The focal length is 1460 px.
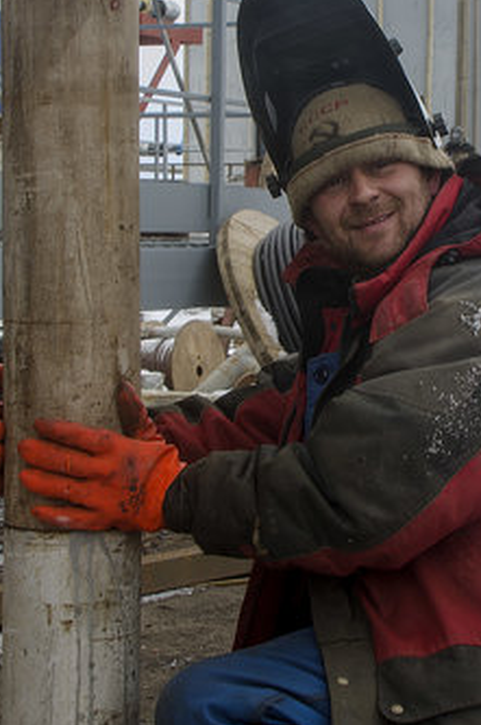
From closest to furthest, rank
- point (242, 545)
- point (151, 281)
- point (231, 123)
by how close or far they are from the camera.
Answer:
1. point (242, 545)
2. point (151, 281)
3. point (231, 123)

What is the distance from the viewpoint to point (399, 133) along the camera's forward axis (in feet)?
9.15

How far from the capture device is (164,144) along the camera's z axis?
9353 millimetres

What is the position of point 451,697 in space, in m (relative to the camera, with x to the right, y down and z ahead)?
(0.34, 0.53, 2.36)

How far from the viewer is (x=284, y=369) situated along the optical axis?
3.23 meters

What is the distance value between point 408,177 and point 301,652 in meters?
0.90

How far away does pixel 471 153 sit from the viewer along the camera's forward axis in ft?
9.33

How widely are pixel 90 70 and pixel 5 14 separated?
185mm

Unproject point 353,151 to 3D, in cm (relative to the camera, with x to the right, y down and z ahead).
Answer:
(21, -40, 276)

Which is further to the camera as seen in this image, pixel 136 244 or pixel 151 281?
pixel 151 281

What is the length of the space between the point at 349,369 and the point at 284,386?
1.57 ft

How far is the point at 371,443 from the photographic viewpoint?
2.36 m

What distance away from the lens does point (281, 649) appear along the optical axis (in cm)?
263

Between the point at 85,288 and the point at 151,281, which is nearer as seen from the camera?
the point at 85,288

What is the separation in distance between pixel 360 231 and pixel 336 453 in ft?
1.87

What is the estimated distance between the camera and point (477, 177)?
9.05 feet

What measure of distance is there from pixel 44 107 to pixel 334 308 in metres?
0.71

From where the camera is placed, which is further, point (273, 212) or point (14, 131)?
point (273, 212)

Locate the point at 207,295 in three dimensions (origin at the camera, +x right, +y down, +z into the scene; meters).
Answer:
(-0.15, -0.31, 6.70)

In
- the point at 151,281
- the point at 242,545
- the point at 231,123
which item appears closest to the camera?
the point at 242,545

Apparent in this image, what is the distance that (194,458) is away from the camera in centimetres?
310

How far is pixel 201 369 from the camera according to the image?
370 inches

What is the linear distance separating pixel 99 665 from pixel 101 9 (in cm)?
112
